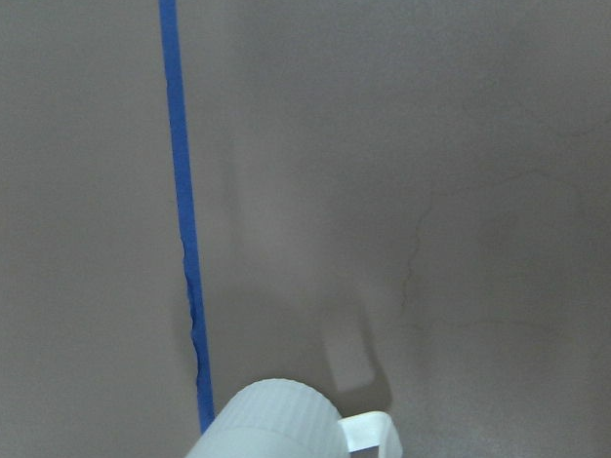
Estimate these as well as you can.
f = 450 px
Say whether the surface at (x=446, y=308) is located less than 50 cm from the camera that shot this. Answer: yes
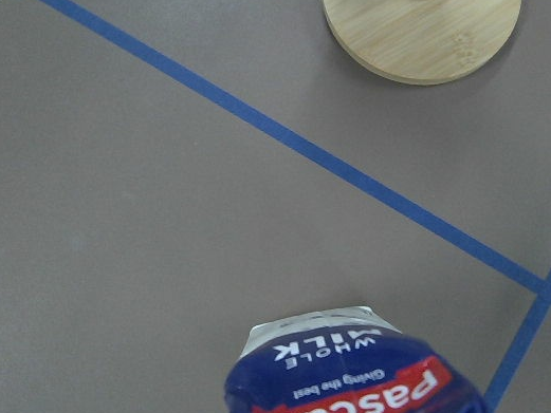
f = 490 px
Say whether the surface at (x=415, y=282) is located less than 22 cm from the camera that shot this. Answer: no
